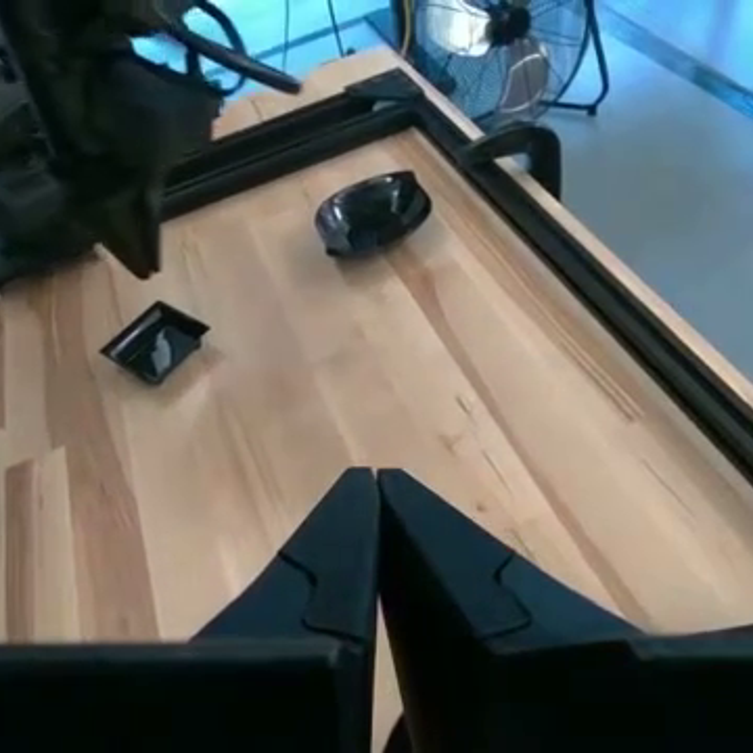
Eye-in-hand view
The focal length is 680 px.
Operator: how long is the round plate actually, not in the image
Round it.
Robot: 9 centimetres
